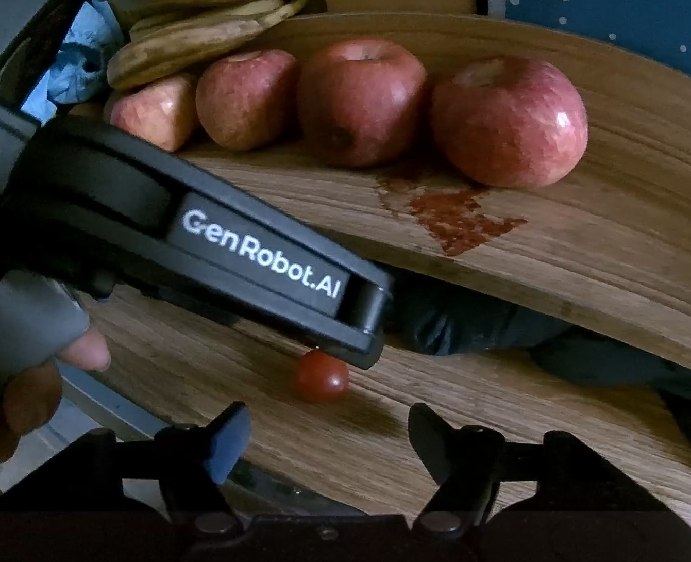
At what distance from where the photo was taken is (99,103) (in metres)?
0.279

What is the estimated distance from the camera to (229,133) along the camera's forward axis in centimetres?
19.5

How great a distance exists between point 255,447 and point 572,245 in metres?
0.166

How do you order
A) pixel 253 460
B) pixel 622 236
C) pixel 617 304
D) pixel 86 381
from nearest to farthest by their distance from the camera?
1. pixel 617 304
2. pixel 622 236
3. pixel 253 460
4. pixel 86 381

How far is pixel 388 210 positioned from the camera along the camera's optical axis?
163 mm

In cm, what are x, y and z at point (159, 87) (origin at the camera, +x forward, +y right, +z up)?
(20.3, -11.5, 12.6)

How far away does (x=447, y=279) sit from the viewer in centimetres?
14.8

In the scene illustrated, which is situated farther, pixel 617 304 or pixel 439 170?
pixel 439 170

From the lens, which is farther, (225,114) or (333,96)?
(225,114)

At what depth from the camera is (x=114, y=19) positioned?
0.256 metres

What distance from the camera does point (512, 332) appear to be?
15.8 cm

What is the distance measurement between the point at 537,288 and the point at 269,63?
0.168 m

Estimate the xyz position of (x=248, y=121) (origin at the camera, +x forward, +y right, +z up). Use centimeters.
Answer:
(19.0, -5.1, 8.6)

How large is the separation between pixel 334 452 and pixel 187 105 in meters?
0.222

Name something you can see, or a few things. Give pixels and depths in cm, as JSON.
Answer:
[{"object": "tomato", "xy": [321, 377], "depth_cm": 16.9}]

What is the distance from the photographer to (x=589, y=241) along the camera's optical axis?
0.136 meters

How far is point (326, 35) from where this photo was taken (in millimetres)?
195

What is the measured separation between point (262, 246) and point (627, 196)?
0.583 feet
